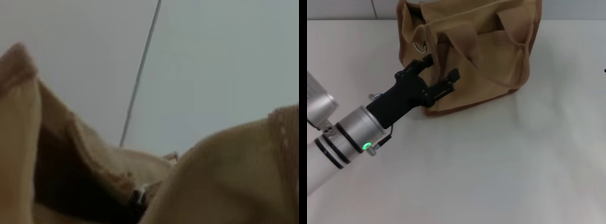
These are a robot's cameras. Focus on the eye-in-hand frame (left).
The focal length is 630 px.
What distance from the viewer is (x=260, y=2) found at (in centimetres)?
67.5

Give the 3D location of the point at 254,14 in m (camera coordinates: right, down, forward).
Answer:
(0.113, -0.105, 0.673)

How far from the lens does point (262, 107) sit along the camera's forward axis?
28.21 inches

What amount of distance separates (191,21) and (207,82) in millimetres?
70

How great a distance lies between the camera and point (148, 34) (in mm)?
560

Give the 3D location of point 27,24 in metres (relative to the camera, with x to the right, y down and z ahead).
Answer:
(-0.090, -0.065, 0.466)

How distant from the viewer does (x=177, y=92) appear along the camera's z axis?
606 millimetres

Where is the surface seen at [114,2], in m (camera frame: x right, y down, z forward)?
(-0.029, -0.092, 0.526)

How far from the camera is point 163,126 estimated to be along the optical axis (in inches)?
23.69

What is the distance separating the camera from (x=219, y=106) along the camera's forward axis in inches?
25.90

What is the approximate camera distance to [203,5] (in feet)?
1.996

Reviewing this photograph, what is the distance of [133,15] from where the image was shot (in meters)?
0.544

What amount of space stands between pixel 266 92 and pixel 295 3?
0.111 metres

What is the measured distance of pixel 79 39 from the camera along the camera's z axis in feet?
1.659
